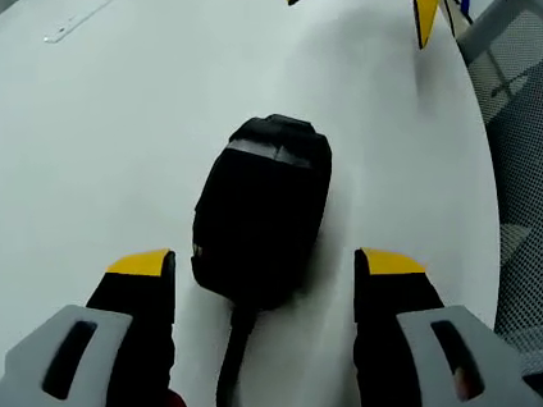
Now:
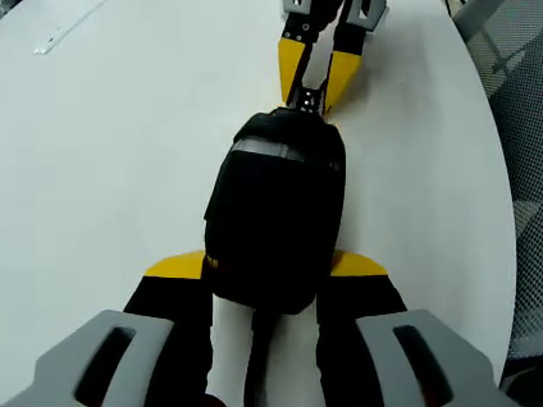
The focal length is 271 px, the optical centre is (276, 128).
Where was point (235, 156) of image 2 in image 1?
[227, 154]
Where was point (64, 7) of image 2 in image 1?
out of view
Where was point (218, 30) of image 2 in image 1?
[227, 34]
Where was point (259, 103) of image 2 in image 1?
[259, 107]
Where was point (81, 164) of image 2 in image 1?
[82, 151]
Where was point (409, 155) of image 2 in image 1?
[400, 170]
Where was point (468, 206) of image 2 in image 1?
[455, 224]
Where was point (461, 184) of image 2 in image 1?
[450, 203]
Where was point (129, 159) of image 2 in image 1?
[130, 150]
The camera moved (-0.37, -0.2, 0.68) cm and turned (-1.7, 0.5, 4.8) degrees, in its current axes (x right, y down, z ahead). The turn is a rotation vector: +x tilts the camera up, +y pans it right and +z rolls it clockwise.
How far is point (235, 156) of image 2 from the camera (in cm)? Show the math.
Same point in image 1: (227, 154)
Lens distortion: small
With the camera's turn undone = (227, 154) rotated by (1.7, -0.5, -4.8) degrees = (227, 150)
Shift in x = 227 - 235 = -8 px, too small to triangulate
Estimated depth: about 8.5 cm
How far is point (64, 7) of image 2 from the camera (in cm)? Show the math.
Same point in image 1: out of view, so can't triangulate
Estimated depth: about 40.9 cm
